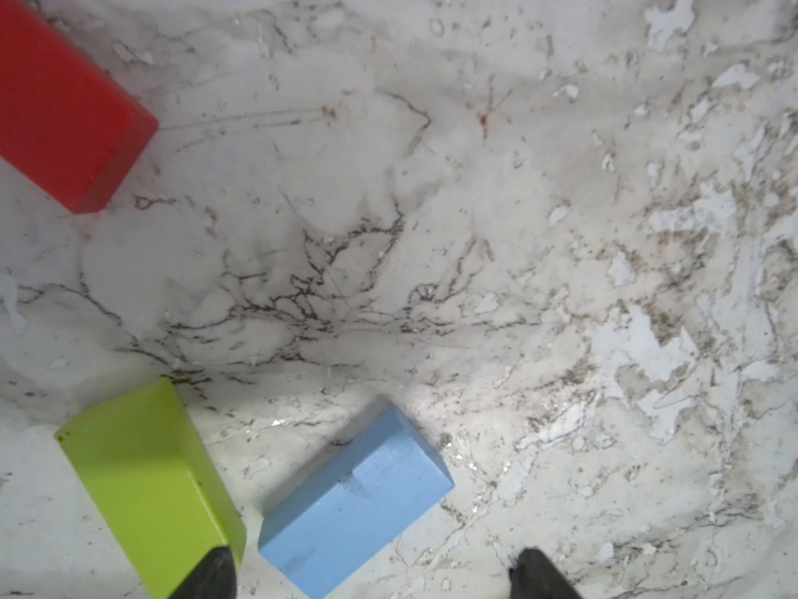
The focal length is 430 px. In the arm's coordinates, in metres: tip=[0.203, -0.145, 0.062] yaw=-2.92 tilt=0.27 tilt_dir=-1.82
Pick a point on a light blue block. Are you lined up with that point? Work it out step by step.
Light blue block: pixel (384, 480)
Spot straight below the gripper: (354, 462)
Error right in the image ≈ 0.010 m
Error up in the image ≈ -0.006 m
Image right, in the arm's axes = (cos(yaw), sin(yaw)) = (cos(-2.92), sin(-2.92)) = (-0.976, -0.220)
Image up, in the arm's axes = (-sin(yaw), cos(yaw)) = (0.220, -0.976)
Move = error right * image right + error up * image up = 0.010 * (-0.976, -0.220) + (-0.006) * (0.220, -0.976) = (-0.011, 0.004) m
New position = tip + move = (0.203, -0.145) + (-0.011, 0.004) = (0.192, -0.141) m
Distance to move = sqrt((-0.011)^2 + 0.004^2) = 0.012 m
Lined up (within 0.02 m)? 0.012 < 0.02, so yes
